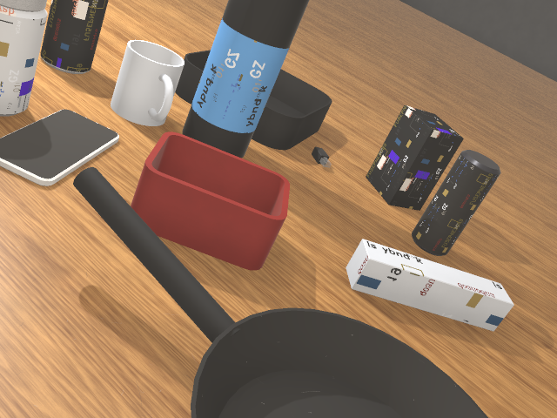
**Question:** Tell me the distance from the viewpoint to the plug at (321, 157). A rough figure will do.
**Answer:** 0.85m.

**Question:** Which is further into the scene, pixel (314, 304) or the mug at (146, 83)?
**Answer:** The mug at (146, 83).

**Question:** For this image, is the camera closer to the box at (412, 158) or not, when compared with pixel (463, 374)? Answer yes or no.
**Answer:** No.

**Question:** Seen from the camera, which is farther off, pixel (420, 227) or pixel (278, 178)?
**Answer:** Pixel (420, 227).

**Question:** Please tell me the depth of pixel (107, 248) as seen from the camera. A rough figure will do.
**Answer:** 0.50m.

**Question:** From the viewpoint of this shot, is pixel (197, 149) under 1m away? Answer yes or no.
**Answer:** Yes.

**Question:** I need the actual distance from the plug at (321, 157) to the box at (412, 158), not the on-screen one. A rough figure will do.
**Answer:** 0.13m.

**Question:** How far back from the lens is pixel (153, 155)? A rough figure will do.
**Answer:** 0.54m.

